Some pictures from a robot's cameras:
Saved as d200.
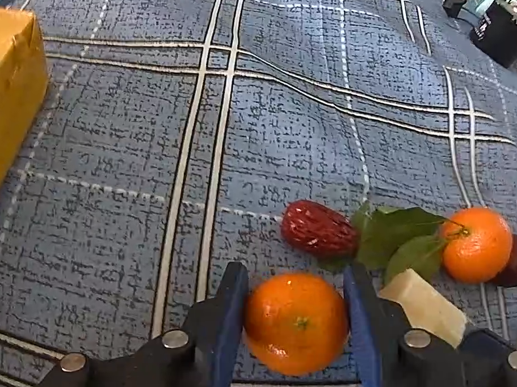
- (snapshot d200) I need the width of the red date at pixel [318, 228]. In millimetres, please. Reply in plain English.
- Probably around 20 mm.
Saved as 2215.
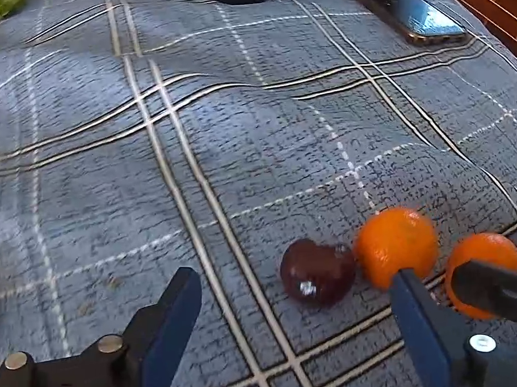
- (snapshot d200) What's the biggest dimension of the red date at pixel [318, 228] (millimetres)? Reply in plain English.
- Probably 33 mm.
